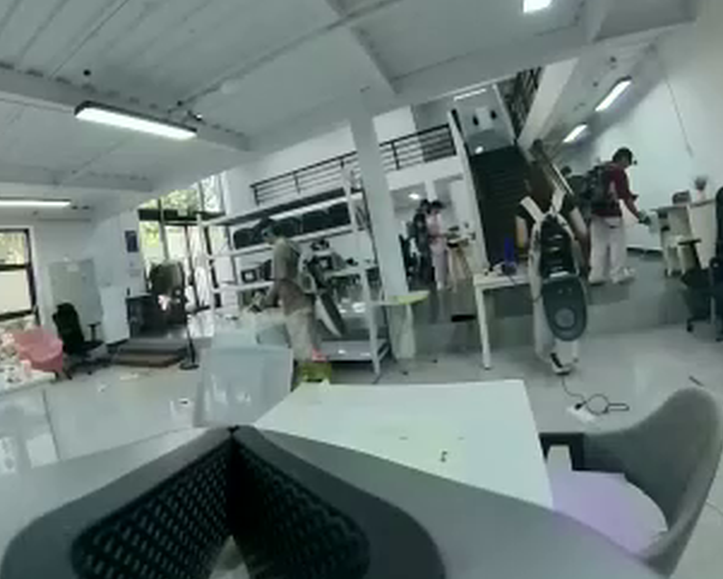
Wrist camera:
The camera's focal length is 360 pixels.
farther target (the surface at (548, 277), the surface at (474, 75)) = surface at (474, 75)
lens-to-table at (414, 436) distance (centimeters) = 87
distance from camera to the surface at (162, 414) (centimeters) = 308
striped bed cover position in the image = striped bed cover not found
